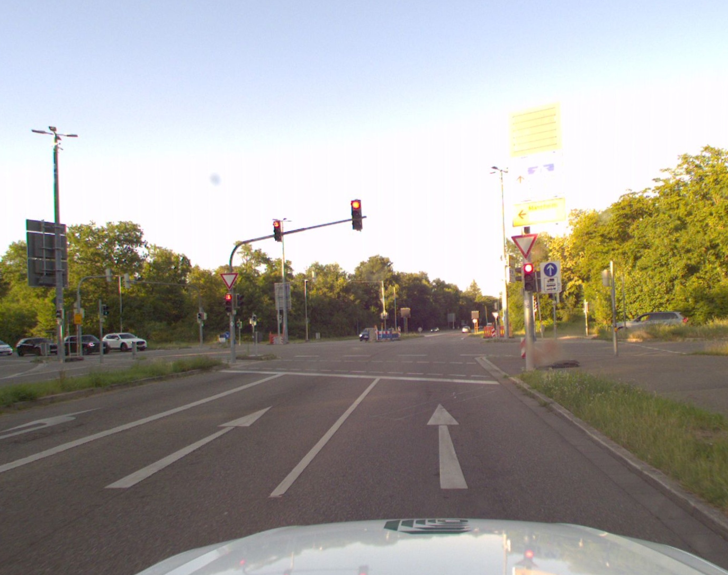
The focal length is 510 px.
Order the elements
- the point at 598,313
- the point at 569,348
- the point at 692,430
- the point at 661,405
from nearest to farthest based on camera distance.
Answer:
the point at 692,430 → the point at 661,405 → the point at 569,348 → the point at 598,313

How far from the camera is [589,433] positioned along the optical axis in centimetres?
648

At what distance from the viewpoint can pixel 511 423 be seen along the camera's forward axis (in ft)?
24.5

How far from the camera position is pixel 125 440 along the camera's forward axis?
7.24m

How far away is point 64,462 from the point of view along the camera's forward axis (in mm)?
6138

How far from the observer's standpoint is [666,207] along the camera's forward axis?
56.9m

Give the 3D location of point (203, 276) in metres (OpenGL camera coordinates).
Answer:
(-23.84, 1.38, -81.31)

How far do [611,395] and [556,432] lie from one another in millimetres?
1525

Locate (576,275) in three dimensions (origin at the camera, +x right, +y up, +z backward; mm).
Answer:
(30256, 1664, -69997)

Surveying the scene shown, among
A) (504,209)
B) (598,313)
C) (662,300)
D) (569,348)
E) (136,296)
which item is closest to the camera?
(504,209)

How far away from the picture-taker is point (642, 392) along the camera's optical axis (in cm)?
841

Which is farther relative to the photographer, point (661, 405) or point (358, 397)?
point (358, 397)

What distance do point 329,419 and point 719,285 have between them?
47.7 m

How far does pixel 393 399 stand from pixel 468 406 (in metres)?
1.76

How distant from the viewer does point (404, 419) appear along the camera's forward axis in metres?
8.08

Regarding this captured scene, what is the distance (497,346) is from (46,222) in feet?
96.2

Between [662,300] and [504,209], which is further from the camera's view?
[662,300]

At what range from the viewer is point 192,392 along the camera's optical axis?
41.1ft

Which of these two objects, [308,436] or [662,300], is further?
[662,300]

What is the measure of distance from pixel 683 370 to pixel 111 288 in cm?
8445

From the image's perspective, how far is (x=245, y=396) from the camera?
11.4m

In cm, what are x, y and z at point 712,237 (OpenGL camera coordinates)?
(3974, 560, -5488)

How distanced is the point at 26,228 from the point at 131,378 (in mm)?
25366
